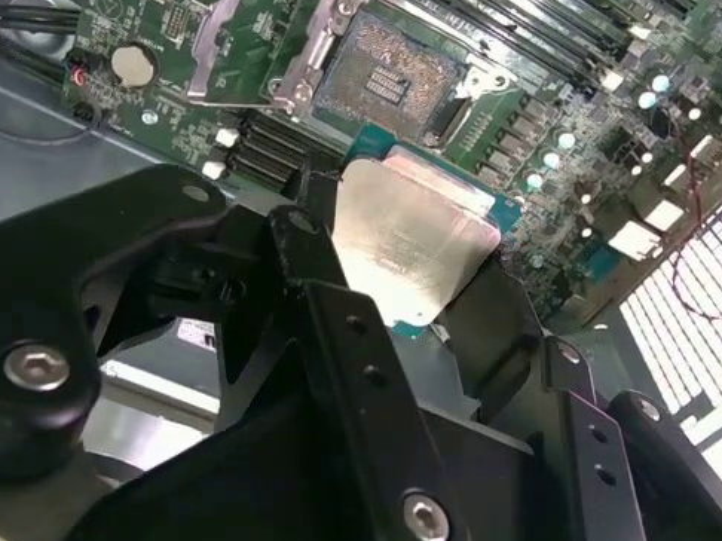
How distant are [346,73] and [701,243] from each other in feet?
0.623

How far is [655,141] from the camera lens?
0.300 m

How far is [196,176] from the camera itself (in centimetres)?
10.7

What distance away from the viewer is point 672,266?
0.295m

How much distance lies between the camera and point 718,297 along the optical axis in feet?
0.855

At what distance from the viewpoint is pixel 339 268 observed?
103 millimetres

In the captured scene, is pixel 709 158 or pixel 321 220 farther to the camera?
pixel 709 158

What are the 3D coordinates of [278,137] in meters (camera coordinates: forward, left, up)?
(0.306, 0.043, 0.069)

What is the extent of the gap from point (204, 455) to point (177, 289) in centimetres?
4.1

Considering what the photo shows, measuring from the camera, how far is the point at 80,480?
0.062 m

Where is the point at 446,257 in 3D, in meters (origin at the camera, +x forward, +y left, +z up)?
(0.148, -0.021, 0.003)

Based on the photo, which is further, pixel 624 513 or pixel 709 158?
pixel 709 158

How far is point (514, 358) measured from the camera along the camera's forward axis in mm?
124

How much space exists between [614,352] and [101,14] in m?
0.303

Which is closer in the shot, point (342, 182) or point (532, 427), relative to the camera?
point (532, 427)

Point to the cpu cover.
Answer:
(213, 40)

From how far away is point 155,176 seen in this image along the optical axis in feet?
0.329

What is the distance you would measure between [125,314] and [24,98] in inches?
10.06
